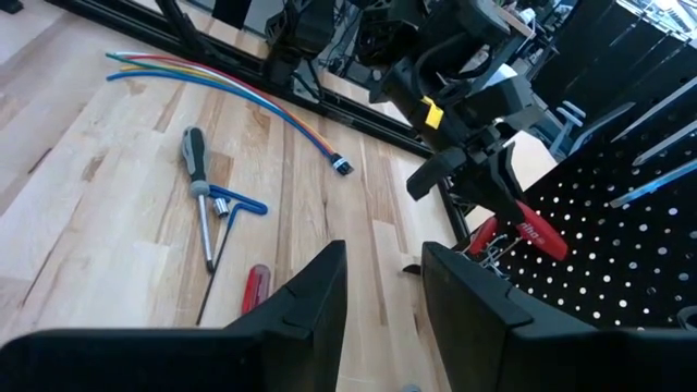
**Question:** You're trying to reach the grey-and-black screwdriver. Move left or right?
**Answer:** left

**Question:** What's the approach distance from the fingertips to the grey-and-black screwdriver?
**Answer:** 32.6 cm

